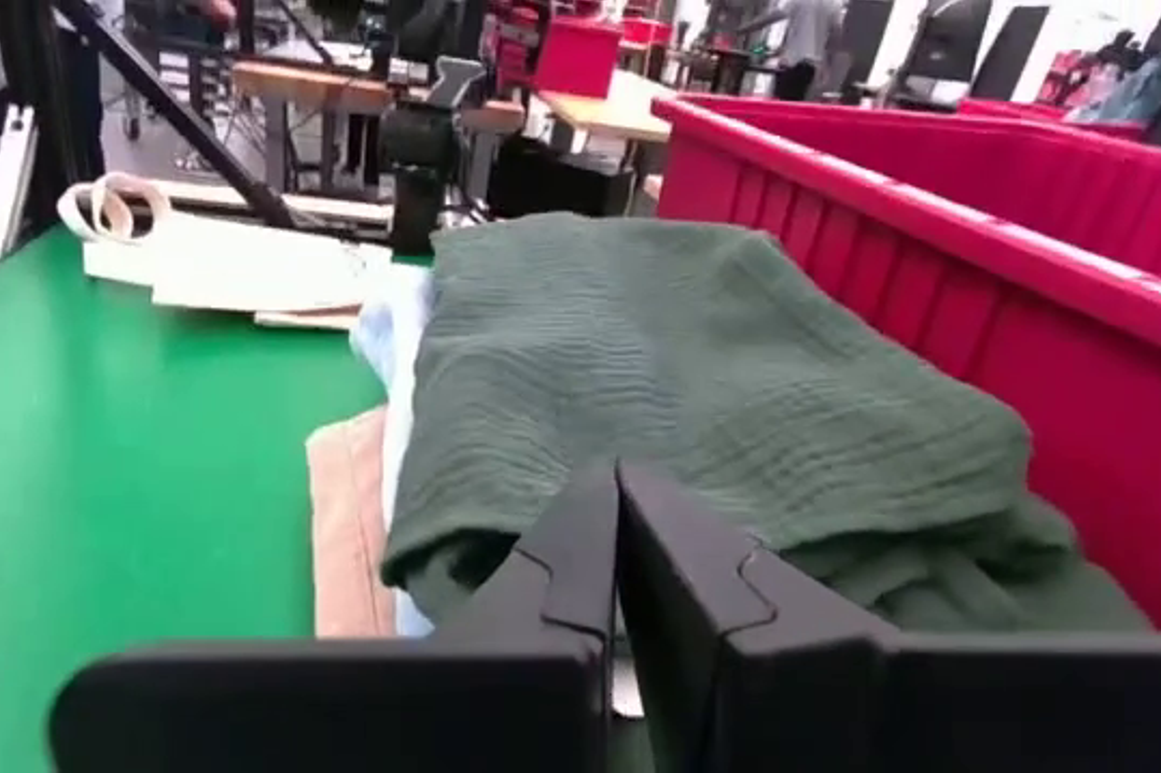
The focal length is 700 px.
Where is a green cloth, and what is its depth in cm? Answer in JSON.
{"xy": [636, 339], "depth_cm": 28.5}
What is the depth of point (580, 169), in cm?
272.7
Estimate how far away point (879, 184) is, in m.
0.338
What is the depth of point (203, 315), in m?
0.567
